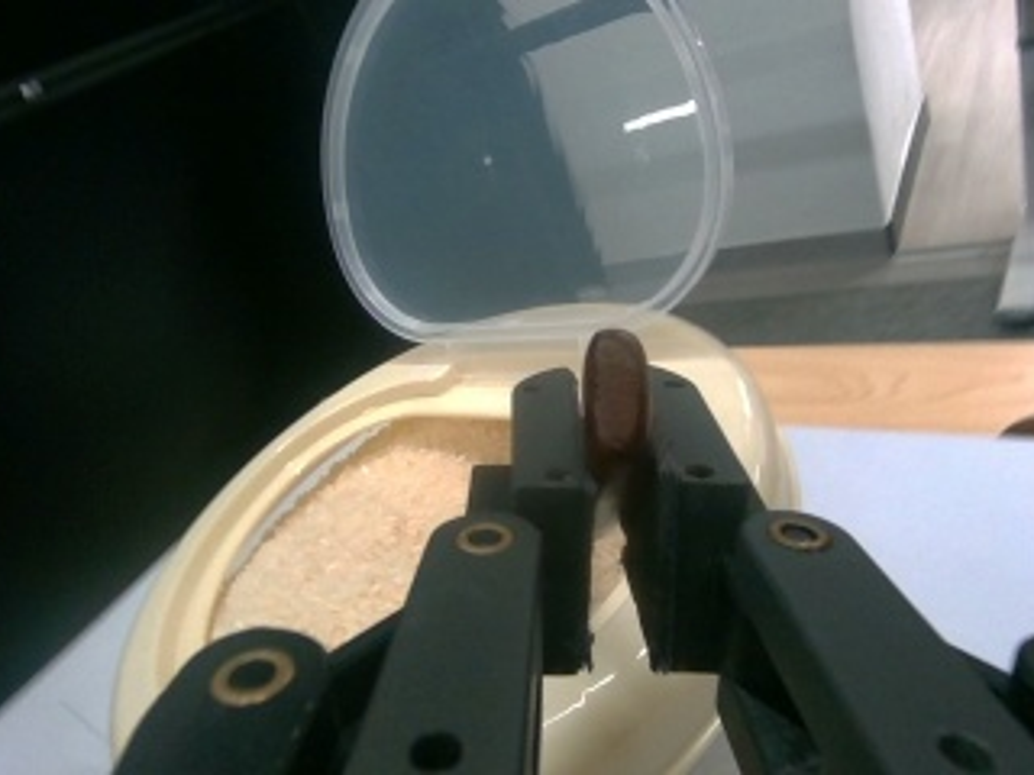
Question: How far does the camera sit from the spoon @ (615, 392)?
Answer: 9.0 centimeters

Question: What is the true length of the spoon @ (615, 392), not its size in pixels?
Answer: 2.0 centimeters

Question: How far off is the container @ (256, 521) from whoever took this picture?
Answer: 23.9 centimeters

